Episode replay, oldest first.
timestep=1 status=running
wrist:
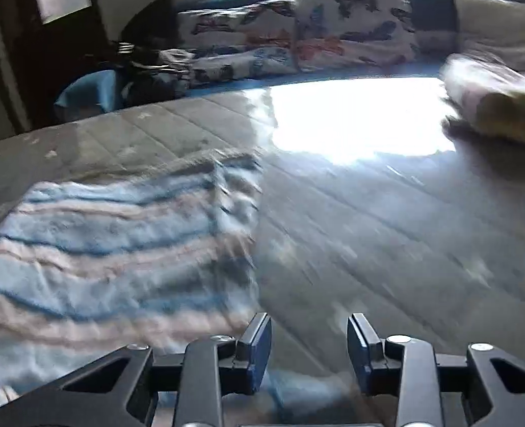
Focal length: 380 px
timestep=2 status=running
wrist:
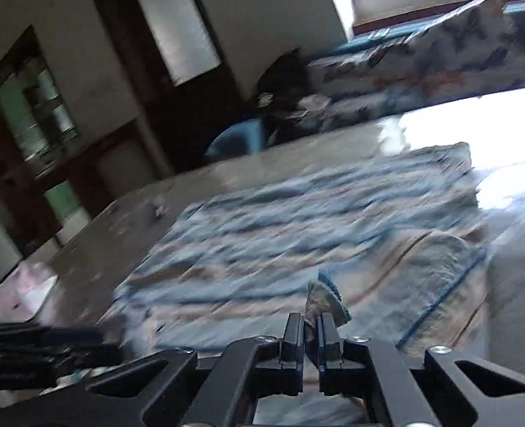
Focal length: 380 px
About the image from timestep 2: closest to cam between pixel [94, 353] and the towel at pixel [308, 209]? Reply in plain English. Looks like pixel [94, 353].
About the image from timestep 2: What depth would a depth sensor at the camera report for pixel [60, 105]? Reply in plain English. It's roughly 3098 millimetres from the lens.
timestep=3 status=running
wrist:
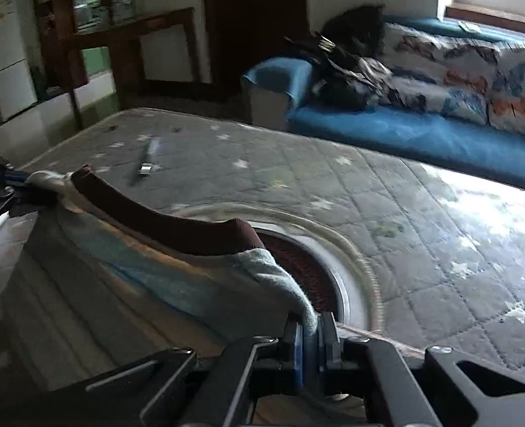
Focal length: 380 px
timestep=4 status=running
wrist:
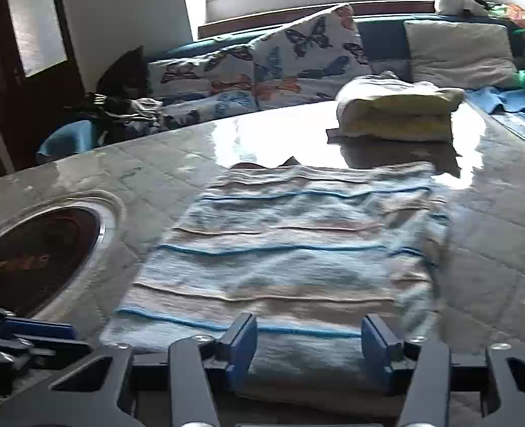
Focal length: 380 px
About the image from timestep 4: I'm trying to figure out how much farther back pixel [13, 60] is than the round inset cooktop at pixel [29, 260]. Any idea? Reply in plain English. Roughly 1857 millimetres.
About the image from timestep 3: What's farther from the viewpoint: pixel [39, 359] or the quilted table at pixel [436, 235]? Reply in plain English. The quilted table at pixel [436, 235] is the farther one.
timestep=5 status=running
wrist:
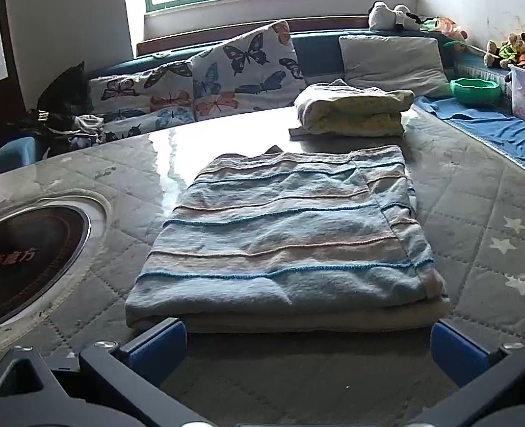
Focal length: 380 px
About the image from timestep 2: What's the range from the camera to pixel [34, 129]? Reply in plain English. The camera is 3408 millimetres from pixel [34, 129].
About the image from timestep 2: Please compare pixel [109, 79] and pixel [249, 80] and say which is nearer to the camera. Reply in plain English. It looks like pixel [249, 80] is nearer.
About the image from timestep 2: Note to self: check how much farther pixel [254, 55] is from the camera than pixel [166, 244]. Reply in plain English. Looks like 1684 millimetres.
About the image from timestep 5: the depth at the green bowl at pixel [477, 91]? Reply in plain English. Estimated at 1519 millimetres.
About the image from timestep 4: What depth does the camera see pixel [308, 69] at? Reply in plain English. Around 1759 millimetres.
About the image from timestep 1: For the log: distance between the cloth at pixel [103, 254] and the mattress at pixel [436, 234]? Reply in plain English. The distance is about 244 millimetres.
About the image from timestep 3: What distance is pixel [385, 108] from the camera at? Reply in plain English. Depth: 1493 millimetres.
